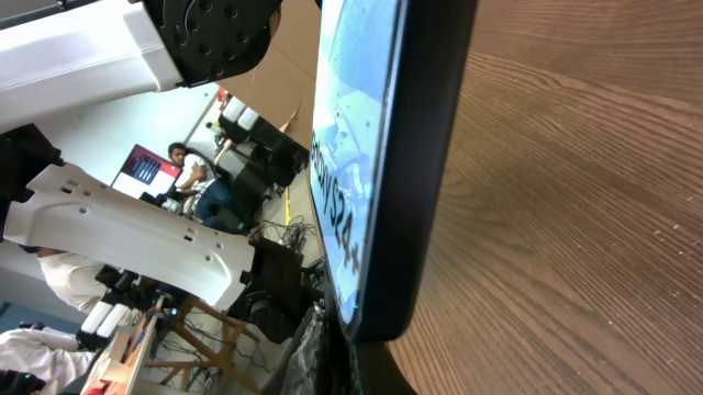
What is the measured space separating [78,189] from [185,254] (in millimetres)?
106

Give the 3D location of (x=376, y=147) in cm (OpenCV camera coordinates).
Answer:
(0.3, -0.5, 4.0)

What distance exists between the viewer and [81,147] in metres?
3.70

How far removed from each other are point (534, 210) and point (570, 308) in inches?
3.96

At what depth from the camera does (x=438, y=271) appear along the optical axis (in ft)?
1.30

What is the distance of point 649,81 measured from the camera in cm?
31.5

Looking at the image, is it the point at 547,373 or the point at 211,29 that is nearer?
the point at 211,29

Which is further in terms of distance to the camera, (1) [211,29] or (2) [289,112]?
(2) [289,112]

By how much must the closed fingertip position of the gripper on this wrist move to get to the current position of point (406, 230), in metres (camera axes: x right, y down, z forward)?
(0.007, -0.031, -0.054)

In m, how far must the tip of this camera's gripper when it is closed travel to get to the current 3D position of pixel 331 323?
0.02

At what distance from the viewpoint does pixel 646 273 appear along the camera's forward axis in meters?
0.24

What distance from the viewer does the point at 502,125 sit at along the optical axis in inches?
17.10

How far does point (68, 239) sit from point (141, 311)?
172.6cm

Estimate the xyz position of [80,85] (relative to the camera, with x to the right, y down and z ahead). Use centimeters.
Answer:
(-15.9, -6.6, 21.0)

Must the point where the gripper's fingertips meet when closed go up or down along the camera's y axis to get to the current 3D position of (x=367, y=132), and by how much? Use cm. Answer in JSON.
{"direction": "up", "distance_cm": 4.3}

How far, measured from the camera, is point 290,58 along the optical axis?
2.732 ft

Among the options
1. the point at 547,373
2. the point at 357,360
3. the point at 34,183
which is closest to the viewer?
the point at 357,360

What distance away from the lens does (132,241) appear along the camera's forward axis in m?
0.32

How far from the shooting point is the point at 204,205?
3509mm

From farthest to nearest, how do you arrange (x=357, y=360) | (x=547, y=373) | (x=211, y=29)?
(x=547, y=373)
(x=211, y=29)
(x=357, y=360)

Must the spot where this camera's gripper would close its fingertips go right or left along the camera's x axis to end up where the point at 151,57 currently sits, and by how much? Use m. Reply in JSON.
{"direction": "left", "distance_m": 0.112}

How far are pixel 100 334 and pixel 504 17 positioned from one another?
2038 millimetres

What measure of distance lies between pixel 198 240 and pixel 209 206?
3.40 m

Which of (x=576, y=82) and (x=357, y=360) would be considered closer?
(x=357, y=360)

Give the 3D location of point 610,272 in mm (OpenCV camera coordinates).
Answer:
(194, 57, 262)

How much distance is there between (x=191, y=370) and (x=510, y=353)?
3500 mm

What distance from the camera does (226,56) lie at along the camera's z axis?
0.21 meters
